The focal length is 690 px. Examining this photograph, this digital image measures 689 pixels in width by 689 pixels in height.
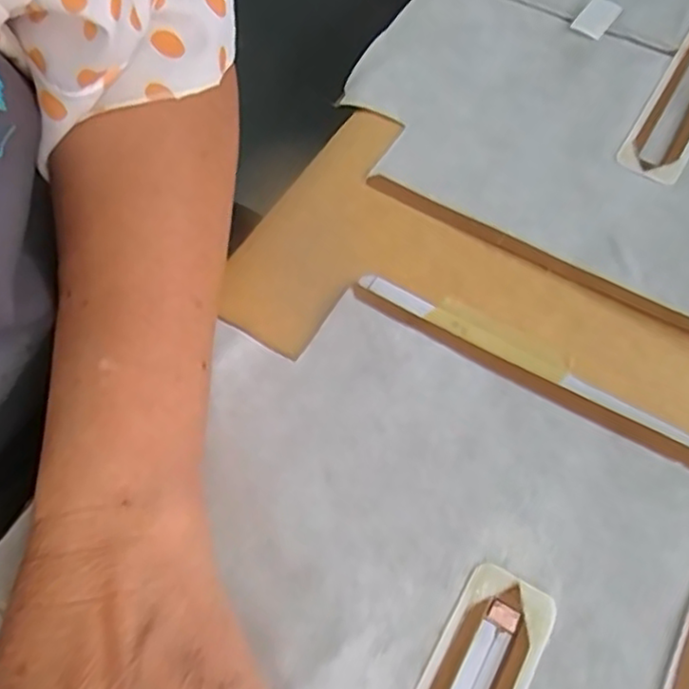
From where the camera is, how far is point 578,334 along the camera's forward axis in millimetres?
300

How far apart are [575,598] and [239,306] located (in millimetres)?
181

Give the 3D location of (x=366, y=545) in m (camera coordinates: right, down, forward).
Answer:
(0.008, 0.075, 0.262)

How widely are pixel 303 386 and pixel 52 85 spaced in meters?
0.149

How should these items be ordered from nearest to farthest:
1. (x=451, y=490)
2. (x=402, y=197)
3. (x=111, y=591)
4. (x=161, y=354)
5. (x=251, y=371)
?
(x=111, y=591) → (x=161, y=354) → (x=451, y=490) → (x=251, y=371) → (x=402, y=197)

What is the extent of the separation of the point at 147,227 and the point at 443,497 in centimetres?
15.1

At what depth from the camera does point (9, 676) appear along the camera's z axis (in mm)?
211

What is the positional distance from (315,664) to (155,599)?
0.059 metres

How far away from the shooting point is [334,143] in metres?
0.367

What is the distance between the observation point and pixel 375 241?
330 mm

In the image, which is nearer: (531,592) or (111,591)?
(111,591)

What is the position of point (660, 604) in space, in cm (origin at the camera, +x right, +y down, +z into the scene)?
(11.3, 9.2, 24.7)

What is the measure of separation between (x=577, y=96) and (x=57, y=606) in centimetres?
33.7

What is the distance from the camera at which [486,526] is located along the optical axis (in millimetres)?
263

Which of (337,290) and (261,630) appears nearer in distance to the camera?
(261,630)

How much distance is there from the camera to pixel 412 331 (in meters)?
0.304

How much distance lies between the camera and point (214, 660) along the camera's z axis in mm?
221

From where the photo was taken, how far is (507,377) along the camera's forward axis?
0.960 feet

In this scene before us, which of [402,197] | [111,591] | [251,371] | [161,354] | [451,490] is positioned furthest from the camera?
[402,197]

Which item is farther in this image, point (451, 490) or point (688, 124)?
point (688, 124)

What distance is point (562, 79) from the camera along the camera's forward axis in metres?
0.374

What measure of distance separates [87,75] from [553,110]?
0.791 feet

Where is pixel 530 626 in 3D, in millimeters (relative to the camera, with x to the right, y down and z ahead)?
(66, 99, 247)
